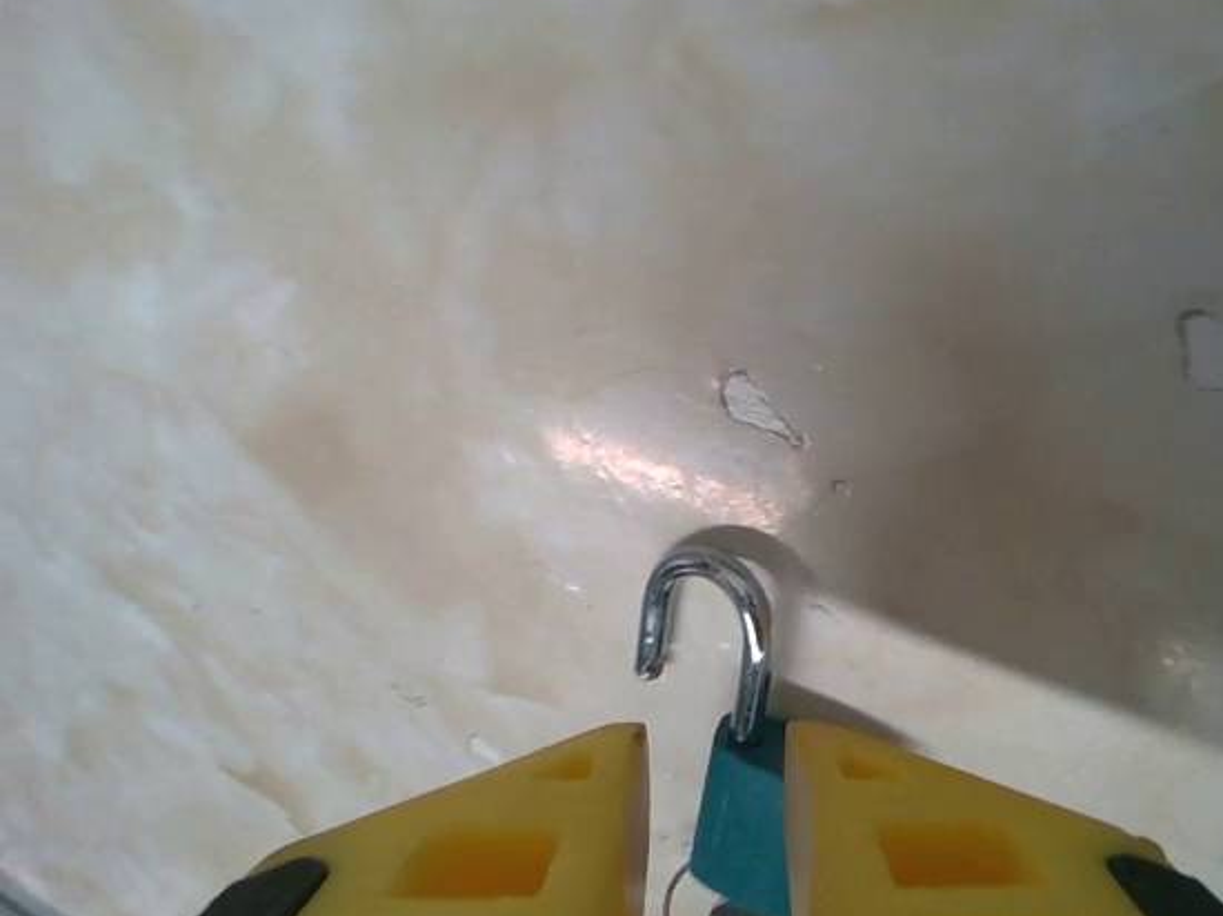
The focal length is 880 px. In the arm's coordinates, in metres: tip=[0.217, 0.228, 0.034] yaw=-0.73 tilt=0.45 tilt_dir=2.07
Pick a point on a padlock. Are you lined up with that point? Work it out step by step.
Padlock: at (741, 825)
Where the gripper would land: (796, 648)
Gap right in the image ≈ -0.004 m
Gap up in the image ≈ -0.021 m
Image right, in the arm's axes = (cos(yaw), sin(yaw)) = (cos(-0.73), sin(-0.73)) = (0.745, -0.667)
Image up, in the arm's axes = (-sin(yaw), cos(yaw)) = (0.667, 0.745)
Move = gap right × image right + gap up × image up = -0.004 × (0.745, -0.667) + (-0.021) × (0.667, 0.745) = (-0.017, -0.013) m
Target = tip + move = (0.217, 0.228) + (-0.017, -0.013) = (0.200, 0.215) m
Distance to move = √((-0.017)² + (-0.013)²) = 0.021 m
Lined up (within 0.02 m)? 0.021 ≥ 0.02, so no
